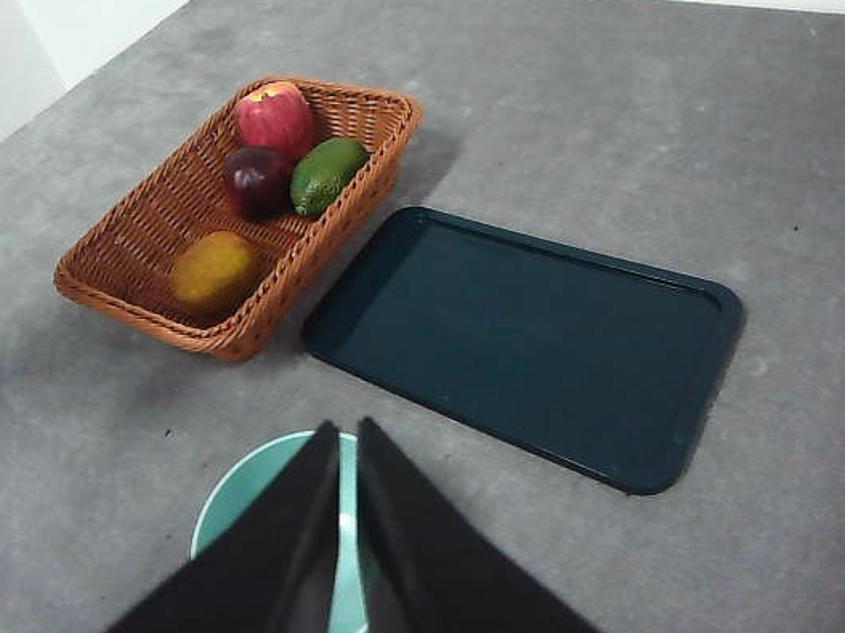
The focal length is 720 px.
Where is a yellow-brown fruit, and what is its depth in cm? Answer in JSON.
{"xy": [215, 271], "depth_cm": 54.0}
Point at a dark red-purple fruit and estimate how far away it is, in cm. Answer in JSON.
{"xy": [255, 180], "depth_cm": 59.1}
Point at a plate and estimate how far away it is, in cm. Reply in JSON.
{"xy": [525, 342], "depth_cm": 48.9}
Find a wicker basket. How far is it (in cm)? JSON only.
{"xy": [141, 249], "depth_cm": 61.1}
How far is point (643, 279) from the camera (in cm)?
50.4
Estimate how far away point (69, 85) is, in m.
1.511
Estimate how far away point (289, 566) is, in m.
0.078
